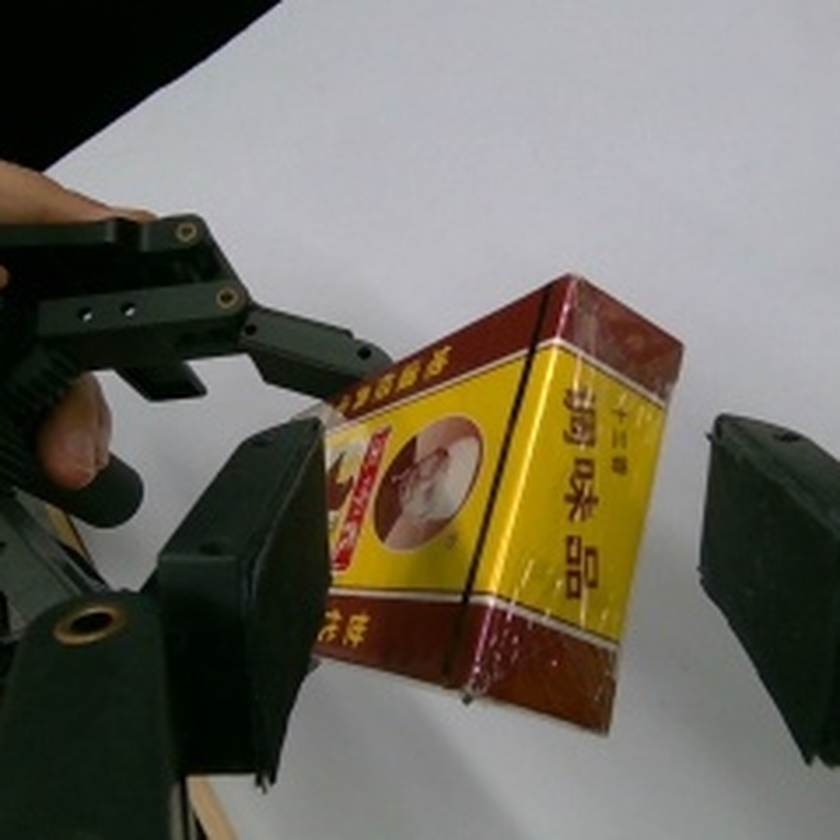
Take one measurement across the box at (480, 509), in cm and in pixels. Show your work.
Physical size ~ 6.0 cm
Endpoints: (445, 688), (524, 294)
Size in the image = sqrt((524 - 445)**2 + (688 - 294)**2) = 402 px
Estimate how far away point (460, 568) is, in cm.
10.3
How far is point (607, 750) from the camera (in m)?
0.246
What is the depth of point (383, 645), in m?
0.112
